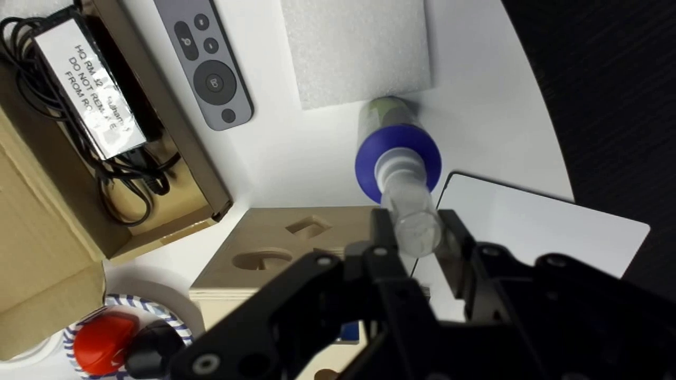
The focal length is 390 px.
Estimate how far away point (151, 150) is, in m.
0.373
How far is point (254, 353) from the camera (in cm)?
8.5
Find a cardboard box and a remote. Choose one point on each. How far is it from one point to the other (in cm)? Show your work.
Cardboard box: at (62, 236), depth: about 35.8 cm
Remote: at (191, 19), depth: about 32.7 cm
Gap in the image plane: about 22.9 cm
Depth gap = 35.8 - 32.7 = 3.1 cm
Distance = sqrt(gap in the image plane^2 + depth gap^2) = sqrt(22.9^2 + 3.1^2) = 23.1 cm
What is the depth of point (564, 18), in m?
1.035
